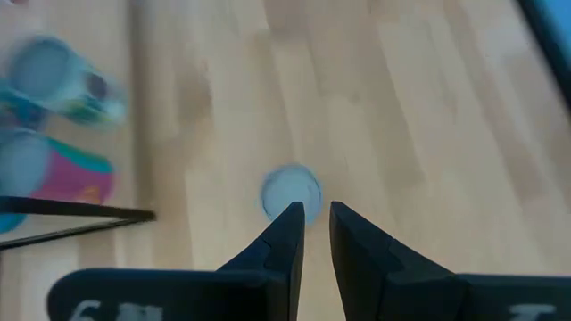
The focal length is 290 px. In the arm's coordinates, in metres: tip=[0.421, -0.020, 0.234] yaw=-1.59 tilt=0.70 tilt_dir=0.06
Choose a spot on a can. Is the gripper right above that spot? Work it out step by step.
Can: pixel (52, 77)
Where the gripper would land: (312, 249)
Error right in the image ≈ -0.235 m
Error up in the image ≈ 0.146 m
Image right, in the arm's axes = (cos(yaw), sin(yaw)) = (cos(-1.59), sin(-1.59)) = (-0.019, -1.000)
Image up, in the arm's axes = (-sin(yaw), cos(yaw)) = (1.000, -0.019)
Move = error right * image right + error up * image up = -0.235 * (-0.019, -1.000) + 0.146 * (1.000, -0.019) = (0.150, 0.232) m
New position = tip + move = (0.421, -0.020) + (0.150, 0.232) = (0.571, 0.212) m
Distance to move = sqrt(0.150^2 + 0.232^2) = 0.276 m
Lined up (within 0.02 m)? 0.276 >= 0.02, so no
